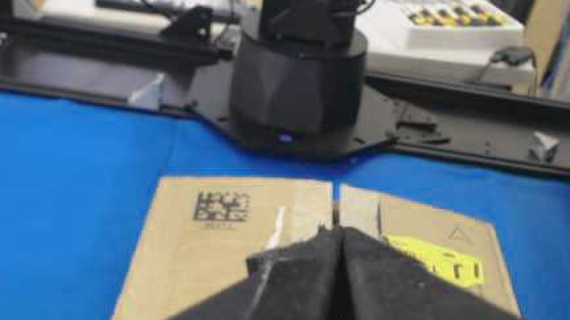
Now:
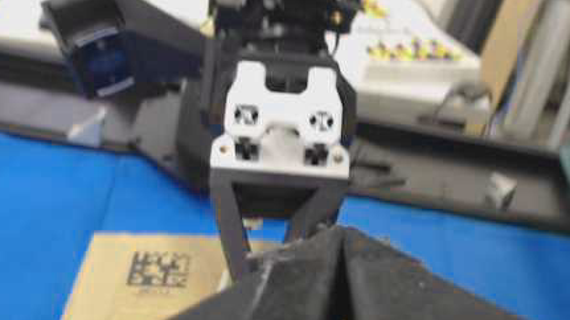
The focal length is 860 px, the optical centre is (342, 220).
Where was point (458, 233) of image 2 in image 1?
[502, 187]
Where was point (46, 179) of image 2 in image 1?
[110, 141]
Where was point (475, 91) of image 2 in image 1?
[518, 57]
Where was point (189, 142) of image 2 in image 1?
[241, 105]
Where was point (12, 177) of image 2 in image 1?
[79, 140]
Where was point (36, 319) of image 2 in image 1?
[107, 265]
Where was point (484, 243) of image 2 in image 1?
[528, 196]
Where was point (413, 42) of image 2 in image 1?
[456, 8]
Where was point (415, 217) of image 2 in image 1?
[460, 172]
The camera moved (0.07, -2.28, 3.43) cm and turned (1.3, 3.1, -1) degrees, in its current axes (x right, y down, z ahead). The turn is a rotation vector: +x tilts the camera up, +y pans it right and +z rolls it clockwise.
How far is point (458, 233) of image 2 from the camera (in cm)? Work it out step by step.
In image 1: (502, 187)
Lens distortion: small
Corrected for the turn = (502, 187) rotated by (-1.3, -3.1, 1) degrees = (455, 209)
Parallax in y = 209 − 233 = -24 px
Pixels from centre = 209 − 220 = -11 px
Depth = (focal length × move down − pixels from centre × move ahead) ÷ parallax = (860 × (-2.28) − (-11) × 3.43) ÷ (-24) = (-1960.8 − (-37.73)) ÷ (-24) = -1923.07 ÷ (-24) = 80.1 cm
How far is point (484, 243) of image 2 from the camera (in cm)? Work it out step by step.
In image 1: (528, 196)
Lens distortion: small
Corrected for the turn = (528, 196) rotated by (-1.3, -3.1, 1) degrees = (480, 218)
Parallax in y = 218 − 243 = -25 px
Pixels from centre = 218 − 220 = -2 px
Depth = (focal length × move down − pixels from centre × move ahead) ÷ parallax = (860 × (-2.28) − (-2) × 3.43) ÷ (-25) = (-1960.8 − (-6.86)) ÷ (-25) = -1953.94 ÷ (-25) = 78.2 cm
